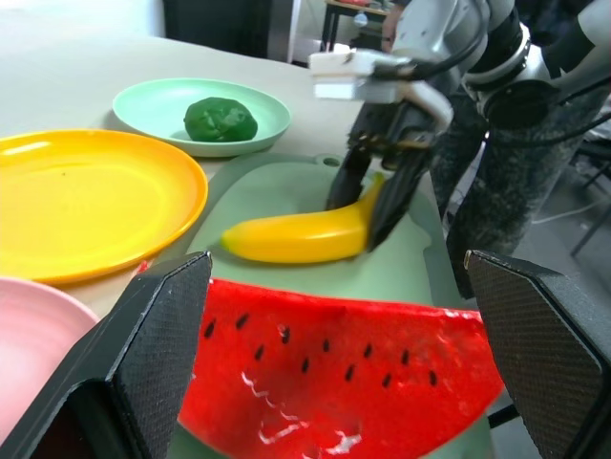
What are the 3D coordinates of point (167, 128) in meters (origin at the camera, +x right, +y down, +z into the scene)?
(-0.151, -0.113, 0.411)

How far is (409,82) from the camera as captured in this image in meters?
0.223

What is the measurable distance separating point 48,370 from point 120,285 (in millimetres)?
62

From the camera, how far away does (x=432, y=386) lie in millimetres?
142

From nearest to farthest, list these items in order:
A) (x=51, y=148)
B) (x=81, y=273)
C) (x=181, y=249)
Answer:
(x=81, y=273)
(x=181, y=249)
(x=51, y=148)

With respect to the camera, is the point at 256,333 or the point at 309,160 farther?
the point at 309,160

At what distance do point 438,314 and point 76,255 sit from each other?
22.3cm

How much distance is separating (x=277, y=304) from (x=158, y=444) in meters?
0.075

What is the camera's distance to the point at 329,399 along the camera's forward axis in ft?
0.472

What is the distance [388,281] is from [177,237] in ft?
0.483

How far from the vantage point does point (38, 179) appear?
301 mm

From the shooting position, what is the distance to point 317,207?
32.2 cm

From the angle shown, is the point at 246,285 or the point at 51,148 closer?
the point at 246,285

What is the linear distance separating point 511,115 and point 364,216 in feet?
0.666

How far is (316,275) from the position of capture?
25.3 cm

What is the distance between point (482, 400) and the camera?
143 mm

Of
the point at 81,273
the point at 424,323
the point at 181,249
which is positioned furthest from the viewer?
the point at 181,249

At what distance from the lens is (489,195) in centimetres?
76.8

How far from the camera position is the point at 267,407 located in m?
0.145

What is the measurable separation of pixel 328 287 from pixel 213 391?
0.116m

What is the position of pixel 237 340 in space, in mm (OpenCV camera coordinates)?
(-26, 41, 142)

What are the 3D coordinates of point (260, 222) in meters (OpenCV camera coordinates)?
(-0.031, -0.006, 0.257)

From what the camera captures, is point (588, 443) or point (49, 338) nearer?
point (588, 443)
